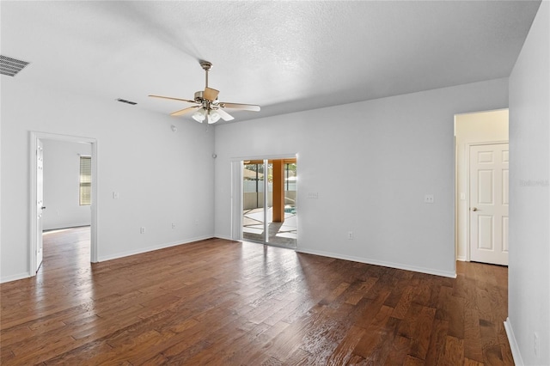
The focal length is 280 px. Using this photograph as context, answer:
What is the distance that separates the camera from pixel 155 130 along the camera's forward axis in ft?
18.4

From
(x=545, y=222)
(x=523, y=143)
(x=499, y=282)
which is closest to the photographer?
(x=545, y=222)

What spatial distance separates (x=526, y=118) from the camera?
203cm

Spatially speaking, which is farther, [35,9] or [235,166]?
[235,166]

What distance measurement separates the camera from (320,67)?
337 centimetres

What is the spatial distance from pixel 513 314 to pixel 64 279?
17.0ft

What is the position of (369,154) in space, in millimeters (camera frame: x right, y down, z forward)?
(1607, -487, 4719)

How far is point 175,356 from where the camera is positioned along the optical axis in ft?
7.09

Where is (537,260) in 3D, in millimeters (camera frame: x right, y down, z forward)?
(1587, 470, 1686)

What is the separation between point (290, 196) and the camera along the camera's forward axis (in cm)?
684

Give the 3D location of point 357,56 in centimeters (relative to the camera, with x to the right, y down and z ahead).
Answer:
(90, -139, 307)

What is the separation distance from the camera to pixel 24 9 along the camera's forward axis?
2.24 meters

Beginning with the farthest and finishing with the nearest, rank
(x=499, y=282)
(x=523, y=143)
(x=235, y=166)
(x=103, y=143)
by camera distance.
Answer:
(x=235, y=166)
(x=103, y=143)
(x=499, y=282)
(x=523, y=143)

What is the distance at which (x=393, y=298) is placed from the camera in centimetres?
325

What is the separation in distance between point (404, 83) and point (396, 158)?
1.15m

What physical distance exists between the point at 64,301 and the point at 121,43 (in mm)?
2885

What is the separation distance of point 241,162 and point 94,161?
290 cm

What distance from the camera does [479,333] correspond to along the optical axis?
8.18ft

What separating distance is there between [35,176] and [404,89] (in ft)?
18.3

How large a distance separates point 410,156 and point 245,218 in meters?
4.02

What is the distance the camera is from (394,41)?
2.74 metres

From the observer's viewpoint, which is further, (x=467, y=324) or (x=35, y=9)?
(x=467, y=324)

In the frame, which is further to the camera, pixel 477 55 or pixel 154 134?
pixel 154 134
